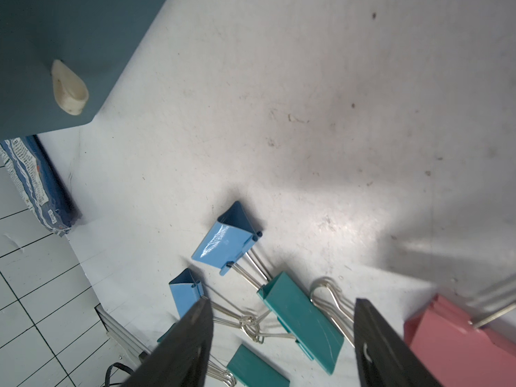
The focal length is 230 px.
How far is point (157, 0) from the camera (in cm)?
11.2
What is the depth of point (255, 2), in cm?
9.0
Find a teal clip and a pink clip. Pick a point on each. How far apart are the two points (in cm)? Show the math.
Teal clip: pixel (301, 316), depth ≈ 12.6 cm
Pink clip: pixel (462, 339), depth ≈ 8.5 cm
Offset in the image plane ≈ 5.8 cm
Depth offset = 12.6 - 8.5 = 4.1 cm
Distance = √(offset in the image plane² + depth offset²) = √(5.8² + 4.1²) = 7.1 cm
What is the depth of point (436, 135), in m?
0.075
